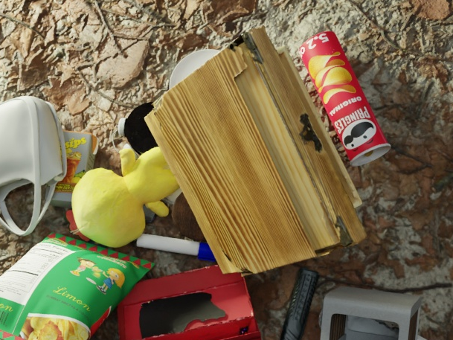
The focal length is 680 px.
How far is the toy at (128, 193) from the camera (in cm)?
109.6
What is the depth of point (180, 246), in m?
1.122
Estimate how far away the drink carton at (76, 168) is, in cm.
116.6
